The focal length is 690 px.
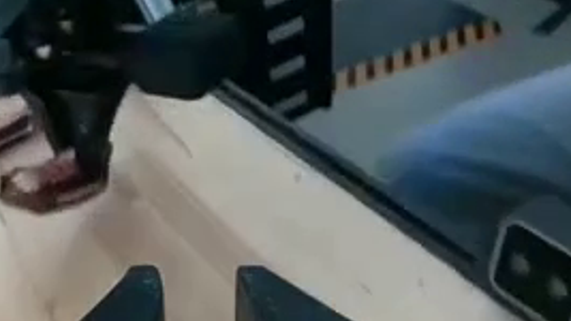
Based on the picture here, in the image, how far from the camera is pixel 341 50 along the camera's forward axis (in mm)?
2262

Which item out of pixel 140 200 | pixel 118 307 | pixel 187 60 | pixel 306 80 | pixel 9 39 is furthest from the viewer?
pixel 306 80

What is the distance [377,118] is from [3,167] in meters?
1.544

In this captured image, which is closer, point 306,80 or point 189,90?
point 189,90

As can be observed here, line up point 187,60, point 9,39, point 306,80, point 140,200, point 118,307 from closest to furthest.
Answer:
point 118,307 → point 9,39 → point 187,60 → point 140,200 → point 306,80

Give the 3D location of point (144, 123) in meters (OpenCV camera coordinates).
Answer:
(-0.103, -0.028, 0.500)

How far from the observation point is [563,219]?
0.321m

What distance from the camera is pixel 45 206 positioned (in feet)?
1.320

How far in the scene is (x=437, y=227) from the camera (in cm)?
39.6

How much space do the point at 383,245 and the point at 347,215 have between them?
3.0cm

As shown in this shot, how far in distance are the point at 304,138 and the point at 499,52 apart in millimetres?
1833

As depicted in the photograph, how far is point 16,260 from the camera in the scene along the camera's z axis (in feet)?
1.282

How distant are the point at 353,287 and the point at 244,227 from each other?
75mm

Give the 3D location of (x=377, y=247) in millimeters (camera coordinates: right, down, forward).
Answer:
(47, 47, 389)

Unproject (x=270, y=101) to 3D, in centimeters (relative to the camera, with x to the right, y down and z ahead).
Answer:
(-1.9, -6.3, 76.0)

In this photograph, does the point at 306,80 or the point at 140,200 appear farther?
the point at 306,80

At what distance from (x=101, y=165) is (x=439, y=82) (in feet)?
5.811

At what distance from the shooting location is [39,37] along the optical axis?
298 millimetres

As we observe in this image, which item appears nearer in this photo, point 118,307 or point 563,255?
point 118,307

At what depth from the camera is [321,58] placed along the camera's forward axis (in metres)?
0.773

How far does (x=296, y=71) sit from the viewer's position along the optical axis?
0.760m

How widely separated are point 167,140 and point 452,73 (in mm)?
1735

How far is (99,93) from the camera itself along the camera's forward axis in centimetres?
34.6
